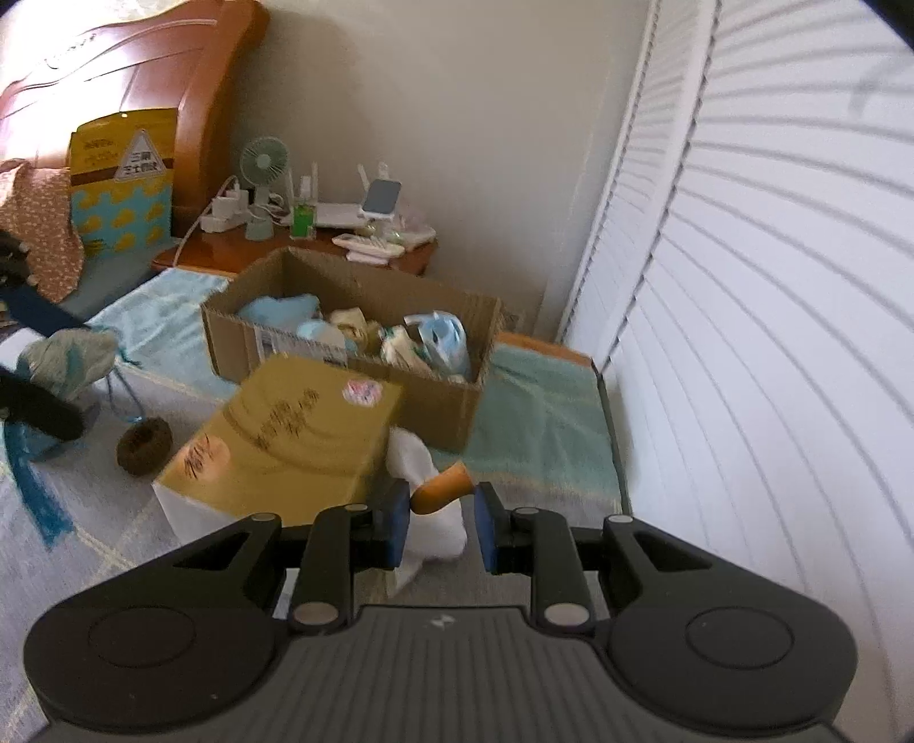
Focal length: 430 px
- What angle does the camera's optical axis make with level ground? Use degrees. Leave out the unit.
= 33
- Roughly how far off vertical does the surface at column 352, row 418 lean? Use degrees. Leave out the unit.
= 87
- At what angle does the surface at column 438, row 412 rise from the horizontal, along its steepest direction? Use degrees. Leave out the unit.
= 87
